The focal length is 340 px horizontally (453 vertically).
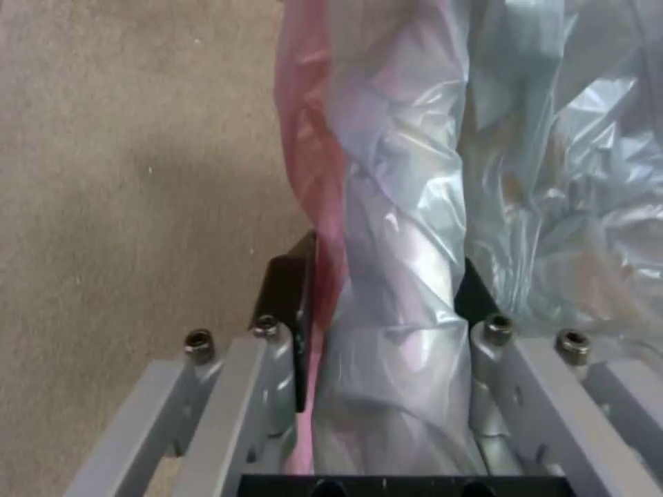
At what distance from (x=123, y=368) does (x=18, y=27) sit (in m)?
0.25

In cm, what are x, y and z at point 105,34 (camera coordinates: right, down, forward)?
(-21.9, -15.6, 32.3)

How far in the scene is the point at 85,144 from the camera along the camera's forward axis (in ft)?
0.99

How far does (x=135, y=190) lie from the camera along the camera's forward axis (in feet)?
1.00

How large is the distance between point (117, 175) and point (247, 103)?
0.435 ft

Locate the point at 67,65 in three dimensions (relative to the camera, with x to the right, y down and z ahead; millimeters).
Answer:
(-244, -127, 309)

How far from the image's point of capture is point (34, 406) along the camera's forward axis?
251 millimetres

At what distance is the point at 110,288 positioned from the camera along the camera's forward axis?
0.923 ft

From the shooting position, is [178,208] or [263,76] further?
[263,76]

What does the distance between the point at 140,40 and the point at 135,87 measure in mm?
40

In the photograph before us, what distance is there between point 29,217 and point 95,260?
2.34 inches

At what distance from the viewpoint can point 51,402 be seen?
0.25m

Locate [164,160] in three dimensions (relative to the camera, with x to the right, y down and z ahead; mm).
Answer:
(-158, -62, 316)

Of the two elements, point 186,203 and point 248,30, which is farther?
point 248,30

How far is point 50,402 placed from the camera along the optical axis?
0.834 feet

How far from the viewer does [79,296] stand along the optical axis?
274mm

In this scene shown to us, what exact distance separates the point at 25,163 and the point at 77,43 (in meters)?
0.10

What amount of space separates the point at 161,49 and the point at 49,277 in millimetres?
189

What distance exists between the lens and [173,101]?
0.33 meters

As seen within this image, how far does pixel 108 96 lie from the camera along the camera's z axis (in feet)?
1.03

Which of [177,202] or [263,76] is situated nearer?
[177,202]
